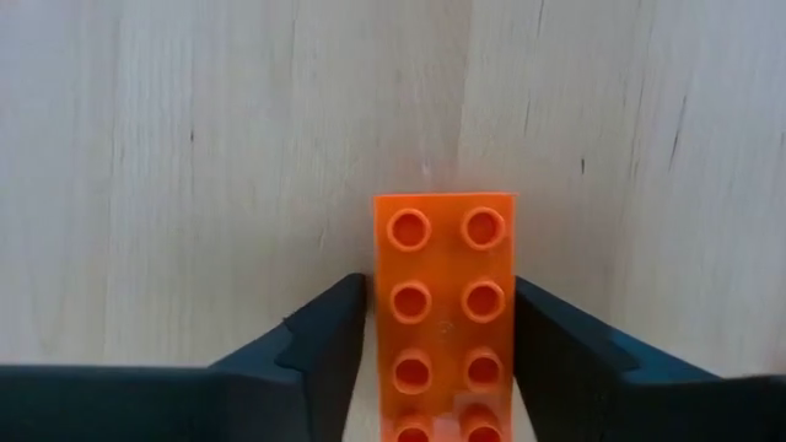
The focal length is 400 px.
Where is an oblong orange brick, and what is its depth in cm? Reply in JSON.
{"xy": [443, 312], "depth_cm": 8.4}
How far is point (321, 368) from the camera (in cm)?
6.7
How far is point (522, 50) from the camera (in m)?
0.102
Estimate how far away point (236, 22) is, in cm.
10.2
